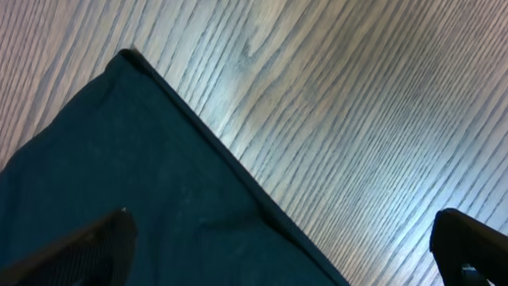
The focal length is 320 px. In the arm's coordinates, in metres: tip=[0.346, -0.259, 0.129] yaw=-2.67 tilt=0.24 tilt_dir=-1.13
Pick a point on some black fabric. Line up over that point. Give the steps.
Black fabric: at (127, 152)
Going straight down, the gripper lands at: (282, 121)
Error right in the picture ≈ -0.113 m
Error up in the picture ≈ -0.024 m
Picture right, in the arm's axes = (cos(yaw), sin(yaw)) = (cos(-2.67), sin(-2.67)) = (-0.891, -0.454)
Picture up, in the arm's axes = (-sin(yaw), cos(yaw)) = (0.454, -0.891)
Move = error right × picture right + error up × picture up = -0.113 × (-0.891, -0.454) + (-0.024) × (0.454, -0.891) = (0.090, 0.073) m
New position = tip + move = (0.346, -0.259) + (0.090, 0.073) = (0.436, -0.186) m
Distance to move = √(0.090² + 0.073²) = 0.116 m
Lined up already (within 0.02 m)? 0.116 ≥ 0.02, so no
